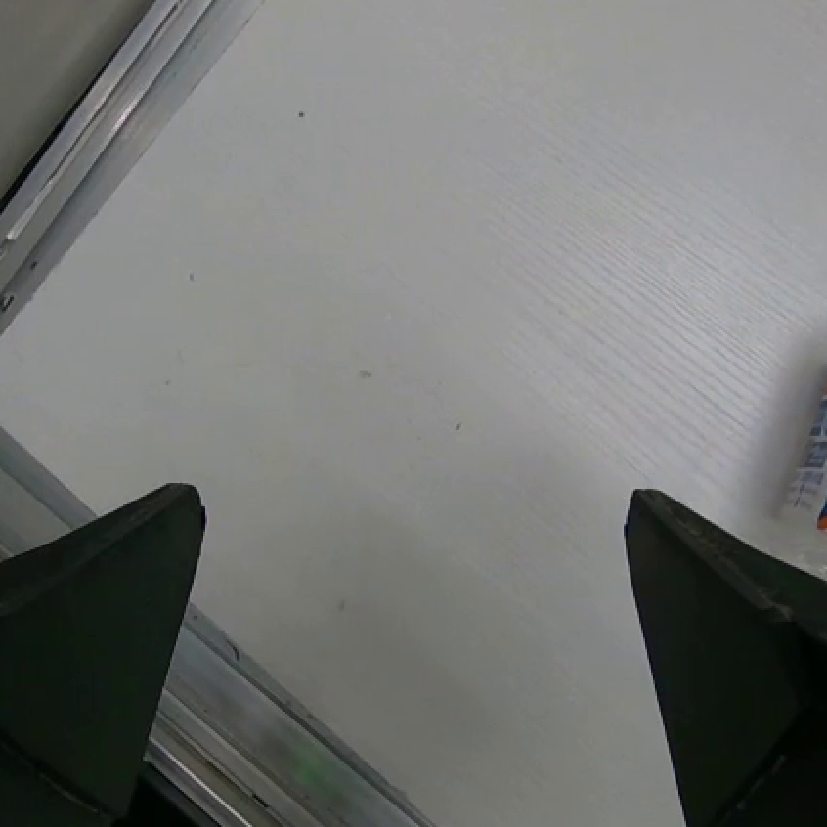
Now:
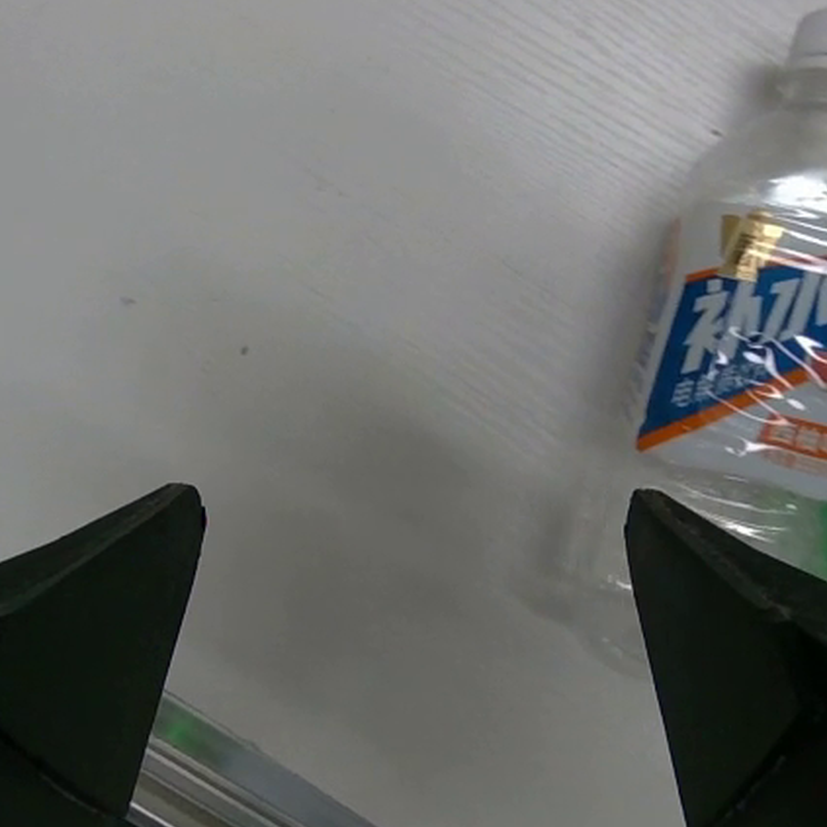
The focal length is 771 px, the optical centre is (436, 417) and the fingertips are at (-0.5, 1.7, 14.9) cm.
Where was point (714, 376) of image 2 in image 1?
out of view
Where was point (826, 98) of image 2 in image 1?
out of view
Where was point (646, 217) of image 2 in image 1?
[806, 359]
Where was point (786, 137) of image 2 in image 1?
out of view
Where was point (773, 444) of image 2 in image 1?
out of view
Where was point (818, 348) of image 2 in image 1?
out of view
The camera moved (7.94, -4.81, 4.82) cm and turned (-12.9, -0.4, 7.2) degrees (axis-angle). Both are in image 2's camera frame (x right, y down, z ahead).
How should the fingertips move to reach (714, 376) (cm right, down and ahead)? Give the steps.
Match in image 1: out of view, so can't triangulate
Depth by eye ≈ 20.7 cm
Right of the camera = (x − centre x) × depth ÷ focal length = (714 − 436) × 20.7 ÷ 771 = 7.5 cm
Down from the camera = (y − centre y) × depth ÷ focal length = (376 − 417) × 20.7 ÷ 771 = -1.1 cm
From the fingertips = (right, down, depth) − fingertips = (7.5, -1.1, 20.7) − (-0.5, 1.7, 14.9) = (8.0, -2.8, 5.8) cm
Between the fingers? no
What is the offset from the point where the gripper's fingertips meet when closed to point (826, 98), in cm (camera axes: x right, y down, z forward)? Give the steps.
Match in image 1: out of view, so can't triangulate
Depth by eye ≈ 21.0 cm
Right of the camera ≈ 10.8 cm
Down from the camera ≈ -8.8 cm
From the fingertips = (right, down, depth) − fingertips = (10.8, -8.8, 21.0) − (-0.5, 1.7, 14.9) = (11.3, -10.5, 6.1) cm
Between the fingers? no
